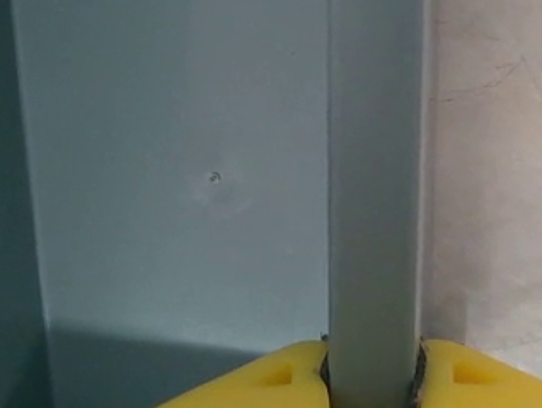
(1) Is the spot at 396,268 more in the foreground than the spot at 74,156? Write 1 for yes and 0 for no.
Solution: 1
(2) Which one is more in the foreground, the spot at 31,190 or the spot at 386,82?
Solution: The spot at 386,82.
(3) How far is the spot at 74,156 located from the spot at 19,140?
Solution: 0.018 m.
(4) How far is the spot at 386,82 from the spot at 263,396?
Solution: 0.037 m.
